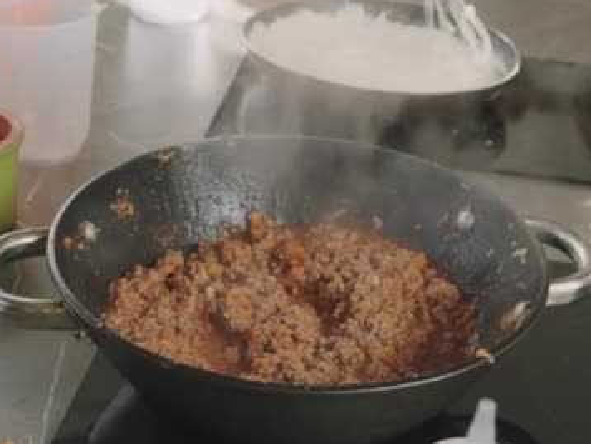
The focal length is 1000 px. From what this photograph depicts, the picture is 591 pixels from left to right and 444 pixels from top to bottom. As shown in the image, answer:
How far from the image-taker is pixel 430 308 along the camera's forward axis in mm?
946

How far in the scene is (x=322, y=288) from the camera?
96 centimetres

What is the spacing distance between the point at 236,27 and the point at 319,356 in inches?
37.0

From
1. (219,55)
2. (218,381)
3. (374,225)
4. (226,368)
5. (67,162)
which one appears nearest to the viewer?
(218,381)

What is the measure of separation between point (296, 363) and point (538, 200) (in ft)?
1.79

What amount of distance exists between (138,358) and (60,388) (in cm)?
22

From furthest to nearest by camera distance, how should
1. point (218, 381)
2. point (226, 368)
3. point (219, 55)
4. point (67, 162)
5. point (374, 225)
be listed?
point (219, 55)
point (67, 162)
point (374, 225)
point (226, 368)
point (218, 381)

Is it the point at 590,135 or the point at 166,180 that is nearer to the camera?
the point at 166,180

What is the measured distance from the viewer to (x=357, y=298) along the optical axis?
925mm

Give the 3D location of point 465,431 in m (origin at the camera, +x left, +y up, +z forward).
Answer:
(-0.15, -0.18, 0.87)

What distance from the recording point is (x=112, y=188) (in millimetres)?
956

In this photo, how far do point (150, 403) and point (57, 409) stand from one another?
124 millimetres

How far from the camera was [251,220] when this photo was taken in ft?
3.42

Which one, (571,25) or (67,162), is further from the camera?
(571,25)

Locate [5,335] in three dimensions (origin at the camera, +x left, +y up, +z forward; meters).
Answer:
(0.28, -0.11, 0.96)

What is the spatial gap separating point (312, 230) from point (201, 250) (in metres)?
0.12

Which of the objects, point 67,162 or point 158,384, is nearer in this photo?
point 158,384

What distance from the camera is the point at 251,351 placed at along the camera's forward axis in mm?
865

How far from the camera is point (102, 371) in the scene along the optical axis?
913 millimetres

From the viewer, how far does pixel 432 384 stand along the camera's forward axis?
2.32 feet

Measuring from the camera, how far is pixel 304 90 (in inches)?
50.6

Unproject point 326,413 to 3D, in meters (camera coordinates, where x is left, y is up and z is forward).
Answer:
(-0.02, -0.14, 0.71)

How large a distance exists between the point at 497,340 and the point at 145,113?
724 mm
